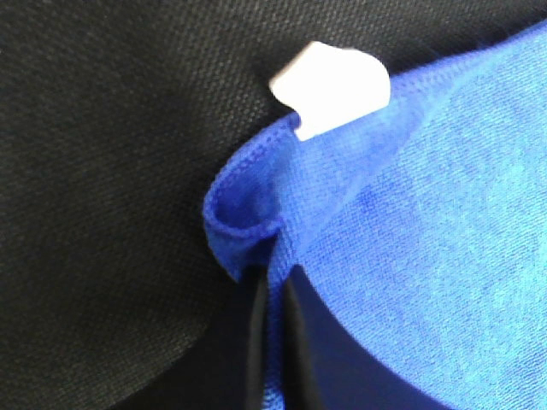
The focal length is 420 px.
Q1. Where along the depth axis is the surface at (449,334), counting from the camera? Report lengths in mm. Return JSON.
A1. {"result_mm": 150}

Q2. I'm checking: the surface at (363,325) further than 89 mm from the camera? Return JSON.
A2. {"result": true}

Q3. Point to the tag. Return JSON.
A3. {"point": [332, 88]}

